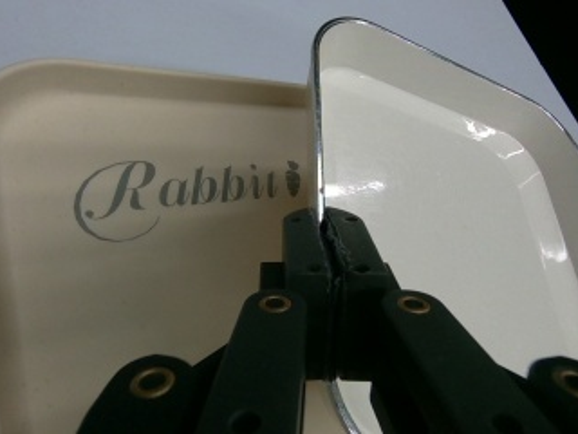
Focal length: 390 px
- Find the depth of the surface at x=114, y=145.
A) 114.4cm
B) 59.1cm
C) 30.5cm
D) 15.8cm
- D
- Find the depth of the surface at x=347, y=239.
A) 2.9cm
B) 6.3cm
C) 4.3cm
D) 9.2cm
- D
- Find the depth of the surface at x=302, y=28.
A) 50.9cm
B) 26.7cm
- B
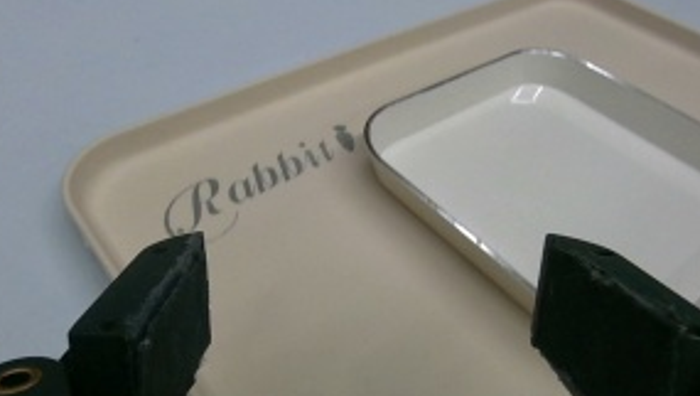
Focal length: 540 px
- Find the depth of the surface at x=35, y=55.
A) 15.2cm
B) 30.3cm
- B
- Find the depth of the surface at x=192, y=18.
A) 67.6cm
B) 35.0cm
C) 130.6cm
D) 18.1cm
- B
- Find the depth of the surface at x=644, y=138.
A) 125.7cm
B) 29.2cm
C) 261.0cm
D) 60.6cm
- B
